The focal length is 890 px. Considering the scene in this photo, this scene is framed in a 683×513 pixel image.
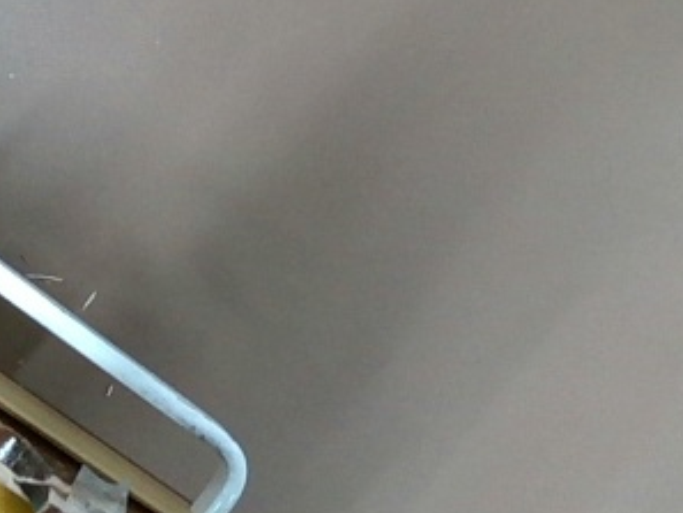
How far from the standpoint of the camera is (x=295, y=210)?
0.454m

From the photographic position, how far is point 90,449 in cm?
28.7

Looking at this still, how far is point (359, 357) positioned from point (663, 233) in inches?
7.69

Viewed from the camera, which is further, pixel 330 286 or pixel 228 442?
pixel 330 286

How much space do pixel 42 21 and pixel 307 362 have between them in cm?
21.7

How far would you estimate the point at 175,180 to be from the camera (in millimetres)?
429

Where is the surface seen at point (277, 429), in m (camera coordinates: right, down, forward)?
(-0.035, 0.092, 0.476)

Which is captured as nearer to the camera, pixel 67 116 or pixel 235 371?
pixel 67 116

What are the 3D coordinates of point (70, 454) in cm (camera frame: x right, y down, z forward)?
(-8.4, 6.2, 27.0)

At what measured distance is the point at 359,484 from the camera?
0.500m

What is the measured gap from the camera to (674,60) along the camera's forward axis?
51.6cm

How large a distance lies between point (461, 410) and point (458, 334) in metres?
0.045

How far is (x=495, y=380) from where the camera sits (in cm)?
51.7

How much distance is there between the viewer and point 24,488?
248mm

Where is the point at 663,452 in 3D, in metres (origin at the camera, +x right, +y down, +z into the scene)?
(0.195, 0.119, 0.570)

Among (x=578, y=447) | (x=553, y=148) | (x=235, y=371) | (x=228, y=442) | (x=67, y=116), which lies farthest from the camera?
(x=578, y=447)

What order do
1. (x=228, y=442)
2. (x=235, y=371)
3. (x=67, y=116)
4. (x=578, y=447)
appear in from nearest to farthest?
(x=228, y=442) → (x=67, y=116) → (x=235, y=371) → (x=578, y=447)

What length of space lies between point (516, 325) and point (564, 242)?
0.176ft

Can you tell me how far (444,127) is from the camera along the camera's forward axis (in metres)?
0.475

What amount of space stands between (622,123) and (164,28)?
10.24 inches

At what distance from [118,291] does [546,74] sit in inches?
9.98

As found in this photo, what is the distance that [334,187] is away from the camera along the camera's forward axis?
1.508ft

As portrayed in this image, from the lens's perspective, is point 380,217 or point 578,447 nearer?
point 380,217
